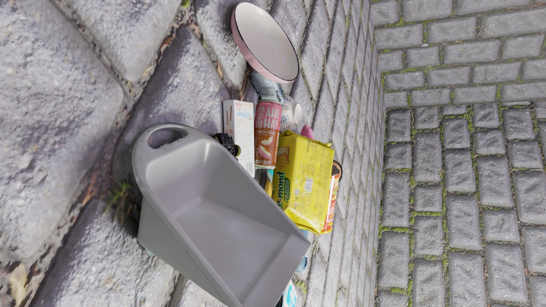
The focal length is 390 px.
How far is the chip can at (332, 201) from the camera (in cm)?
121.2
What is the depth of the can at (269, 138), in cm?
85.0
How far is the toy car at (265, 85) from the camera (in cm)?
88.8
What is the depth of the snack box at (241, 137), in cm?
78.1
